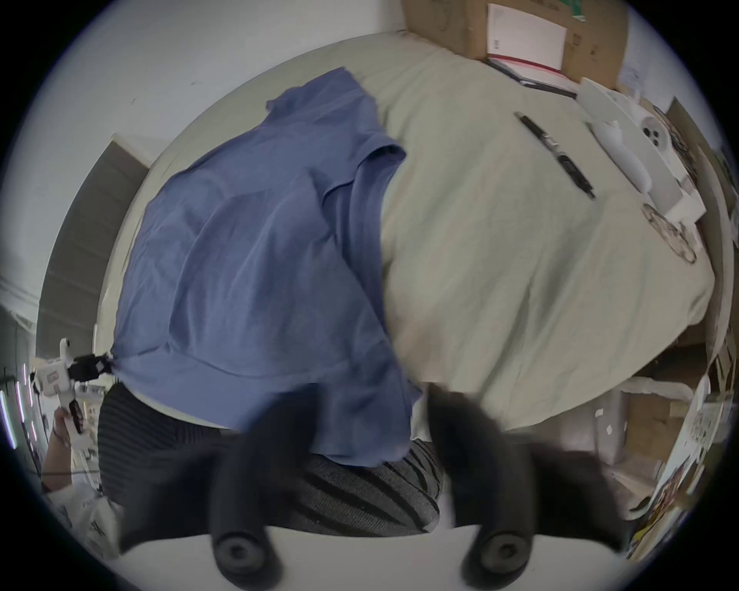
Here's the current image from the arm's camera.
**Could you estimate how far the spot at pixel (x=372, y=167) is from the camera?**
17.4 cm

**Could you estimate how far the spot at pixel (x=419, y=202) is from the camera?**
16.0 cm

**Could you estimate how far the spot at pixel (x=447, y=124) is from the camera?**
18.0 cm

